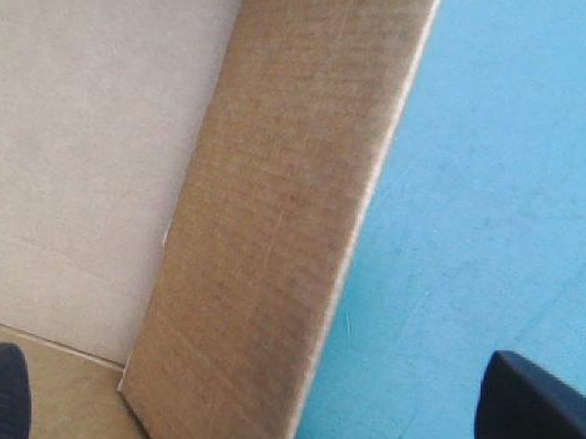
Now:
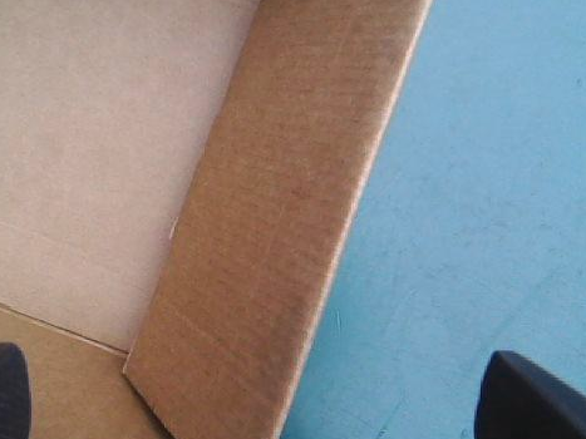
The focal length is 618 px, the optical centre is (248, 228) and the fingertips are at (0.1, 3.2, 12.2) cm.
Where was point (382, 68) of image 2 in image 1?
[392, 49]
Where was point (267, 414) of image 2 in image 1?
out of view
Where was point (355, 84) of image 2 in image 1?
[361, 70]
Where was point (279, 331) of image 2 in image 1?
[278, 357]
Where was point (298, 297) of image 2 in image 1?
[298, 320]
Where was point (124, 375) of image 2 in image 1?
[120, 393]
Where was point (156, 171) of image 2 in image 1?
[144, 167]
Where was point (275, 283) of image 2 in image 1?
[273, 302]
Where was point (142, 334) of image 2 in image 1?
[137, 348]
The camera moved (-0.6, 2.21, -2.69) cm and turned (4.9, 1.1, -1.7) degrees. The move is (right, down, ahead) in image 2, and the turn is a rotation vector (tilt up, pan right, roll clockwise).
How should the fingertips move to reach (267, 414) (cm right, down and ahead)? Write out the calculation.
Same point in image 1: out of view, so can't triangulate
Depth by eye ≈ 18.5 cm
Right of the camera = (x - centre x) × depth / focal length = (267 - 248) × 18.5 / 618 = 0.6 cm
Down from the camera = (y - centre y) × depth / focal length = (414 - 228) × 18.5 / 618 = 5.6 cm
Offset = (right, down, depth) - fingertips = (0.6, 5.6, 18.5) - (0.1, 3.2, 12.2) = (0.5, 2.4, 6.3) cm
Between the fingers? no
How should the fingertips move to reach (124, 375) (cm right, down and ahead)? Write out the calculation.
Same point in image 1: (120, 393)
Lens distortion: small
Without the rotation = (120, 393) rotated by (-4.9, -1.1, 1.7) degrees = (98, 448)
Disparity in y = 448 - 375 = 73 px
Pixels from centre = 448 - 228 = 220 px
Depth = (focal length × move down - pixels from centre × move ahead) / disparity = (618 × 2.21 - 220 × (-2.69)) / 73 = (1365.78 - (-591.8)) / 73 = 1957.58 / 73 = 26.8 cm
Right of the camera = (x - centre x) × depth / focal length = (124 - 248) × 26.8 / 618 = -5.4 cm
Down from the camera = (y - centre y) × depth / focal length = (375 - 228) × 26.8 / 618 = 6.4 cm
Offset = (right, down, depth) - fingertips = (-5.4, 6.4, 26.8) - (0.1, 3.2, 12.2) = (-5.5, 3.2, 14.6) cm
Between the fingers? no
